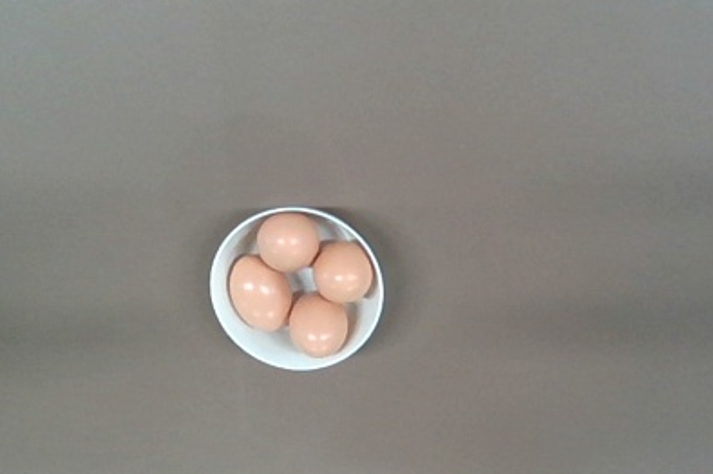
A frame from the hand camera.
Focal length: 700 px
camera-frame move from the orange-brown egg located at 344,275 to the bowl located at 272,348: 2.1 inches to the left, 2.0 inches down and 1.6 inches forward
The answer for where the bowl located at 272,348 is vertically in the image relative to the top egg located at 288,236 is down.
